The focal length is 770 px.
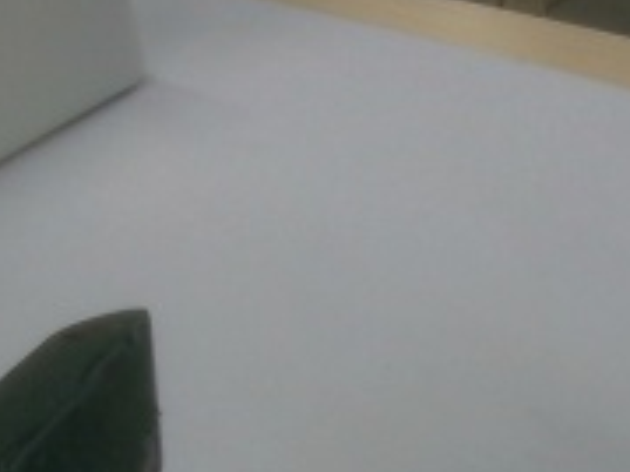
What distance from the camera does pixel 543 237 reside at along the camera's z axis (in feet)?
1.024

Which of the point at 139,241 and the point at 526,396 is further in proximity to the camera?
the point at 139,241

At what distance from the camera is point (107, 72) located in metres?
0.431

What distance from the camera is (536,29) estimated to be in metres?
0.503

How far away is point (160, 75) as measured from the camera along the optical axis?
467 millimetres

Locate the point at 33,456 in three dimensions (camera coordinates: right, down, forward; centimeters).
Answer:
(-2.4, 1.9, 6.7)

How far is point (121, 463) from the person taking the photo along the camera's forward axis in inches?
3.25

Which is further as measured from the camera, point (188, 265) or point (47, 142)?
point (47, 142)

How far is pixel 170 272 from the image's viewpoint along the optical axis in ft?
1.074

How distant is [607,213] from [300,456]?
0.170 meters

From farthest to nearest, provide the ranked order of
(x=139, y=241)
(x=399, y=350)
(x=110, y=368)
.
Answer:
(x=139, y=241) > (x=399, y=350) > (x=110, y=368)

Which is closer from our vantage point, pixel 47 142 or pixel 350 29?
pixel 47 142

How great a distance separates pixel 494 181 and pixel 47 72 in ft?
0.757

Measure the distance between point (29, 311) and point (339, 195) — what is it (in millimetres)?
141

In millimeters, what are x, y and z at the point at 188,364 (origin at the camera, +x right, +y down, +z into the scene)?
(-46, 48, 285)

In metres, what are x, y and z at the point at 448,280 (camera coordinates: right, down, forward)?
(0.054, 0.018, 0.301)

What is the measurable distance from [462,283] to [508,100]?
144 mm

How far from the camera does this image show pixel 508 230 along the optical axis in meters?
0.319

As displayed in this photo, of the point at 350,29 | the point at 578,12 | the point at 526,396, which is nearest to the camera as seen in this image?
the point at 526,396

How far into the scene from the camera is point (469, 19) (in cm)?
52.8

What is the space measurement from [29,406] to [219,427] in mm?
193

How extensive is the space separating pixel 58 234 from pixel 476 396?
208 millimetres

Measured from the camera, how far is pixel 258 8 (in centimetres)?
52.5
